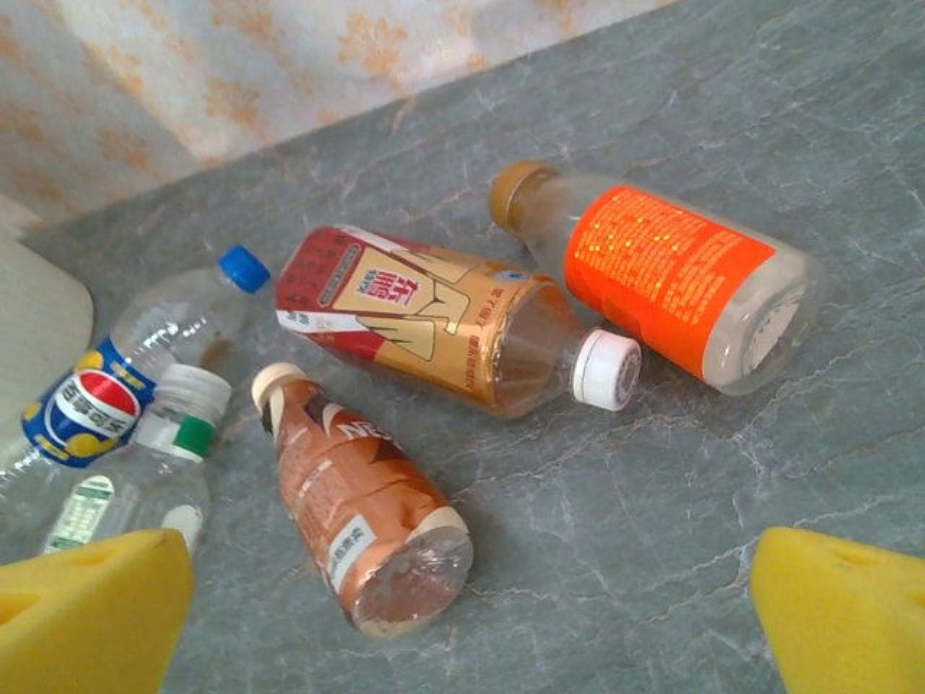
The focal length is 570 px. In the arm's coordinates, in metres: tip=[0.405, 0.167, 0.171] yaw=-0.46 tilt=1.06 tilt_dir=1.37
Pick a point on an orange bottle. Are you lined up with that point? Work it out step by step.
Orange bottle: at (390, 548)
Going straight down, the gripper lands at: (644, 627)
Gap right in the image ≈ -0.073 m
Gap up in the image ≈ 0.024 m
Image right, in the arm's axes = (cos(yaw), sin(yaw)) = (cos(-0.46), sin(-0.46)) = (0.896, -0.444)
Image up, in the arm's axes = (-sin(yaw), cos(yaw)) = (0.444, 0.896)
Move = gap right * image right + gap up * image up = -0.073 * (0.896, -0.444) + 0.024 * (0.444, 0.896) = (-0.055, 0.054) m
New position = tip + move = (0.405, 0.167) + (-0.055, 0.054) = (0.350, 0.221) m
Distance to move = sqrt((-0.055)^2 + 0.054^2) = 0.077 m
Lined up (within 0.02 m)? 0.077 >= 0.02, so no
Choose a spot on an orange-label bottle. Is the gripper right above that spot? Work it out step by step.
Orange-label bottle: at (651, 263)
Going straight down, the gripper lands at: (644, 627)
Gap right in the image ≈ 0.033 m
Gap up in the image ≈ 0.118 m
Image right, in the arm's axes = (cos(yaw), sin(yaw)) = (cos(-0.46), sin(-0.46)) = (0.896, -0.444)
Image up, in the arm's axes = (-sin(yaw), cos(yaw)) = (0.444, 0.896)
Move = gap right * image right + gap up * image up = 0.033 * (0.896, -0.444) + 0.118 * (0.444, 0.896) = (0.082, 0.091) m
New position = tip + move = (0.405, 0.167) + (0.082, 0.091) = (0.487, 0.258) m
Distance to move = sqrt(0.082^2 + 0.091^2) = 0.122 m
Lined up (within 0.02 m)? 0.122 >= 0.02, so no
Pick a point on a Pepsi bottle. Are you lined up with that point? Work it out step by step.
Pepsi bottle: at (184, 318)
Going straight down, the gripper lands at: (644, 627)
Gap right in the image ≈ -0.239 m
Gap up in the image ≈ 0.175 m
Image right, in the arm's axes = (cos(yaw), sin(yaw)) = (cos(-0.46), sin(-0.46)) = (0.896, -0.444)
Image up, in the arm's axes = (-sin(yaw), cos(yaw)) = (0.444, 0.896)
Move = gap right * image right + gap up * image up = -0.239 * (0.896, -0.444) + 0.175 * (0.444, 0.896) = (-0.136, 0.263) m
New position = tip + move = (0.405, 0.167) + (-0.136, 0.263) = (0.269, 0.430) m
Distance to move = sqrt((-0.136)^2 + 0.263^2) = 0.296 m
Lined up (within 0.02 m)? 0.296 >= 0.02, so no
